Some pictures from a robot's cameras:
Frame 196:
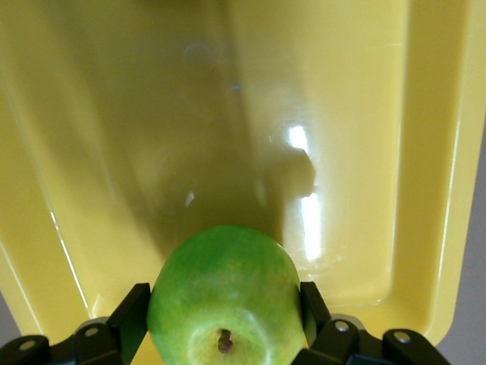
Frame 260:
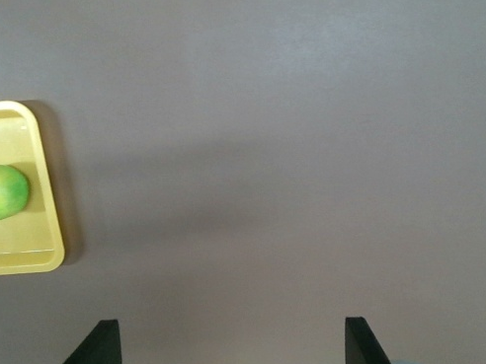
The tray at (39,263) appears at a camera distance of 60 centimeters.
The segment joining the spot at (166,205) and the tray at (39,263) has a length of 22 centimeters.
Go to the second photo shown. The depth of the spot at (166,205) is 60 centimeters.
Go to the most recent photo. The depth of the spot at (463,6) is 51 centimeters.
